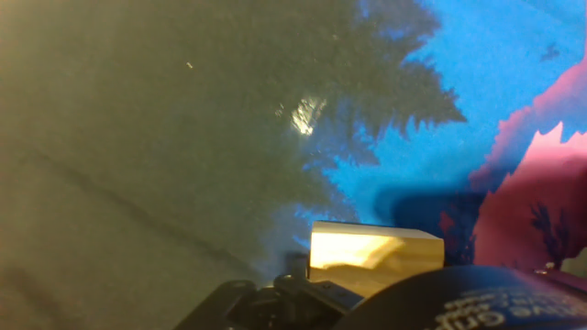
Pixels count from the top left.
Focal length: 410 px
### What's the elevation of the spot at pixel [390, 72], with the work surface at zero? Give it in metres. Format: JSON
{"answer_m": 0.000}

